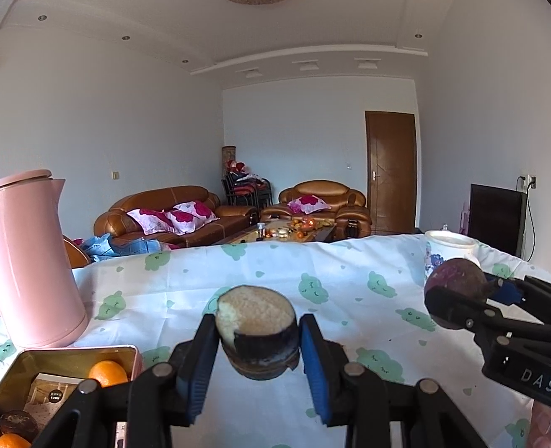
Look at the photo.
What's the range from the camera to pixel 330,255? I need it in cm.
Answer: It's about 44 centimeters away.
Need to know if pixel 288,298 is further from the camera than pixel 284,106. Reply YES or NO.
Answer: NO.
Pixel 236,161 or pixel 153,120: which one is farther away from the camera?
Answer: It would be pixel 236,161.
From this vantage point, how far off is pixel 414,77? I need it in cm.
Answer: Its depth is about 344 centimeters.
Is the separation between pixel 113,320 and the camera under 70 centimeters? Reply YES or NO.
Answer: YES.
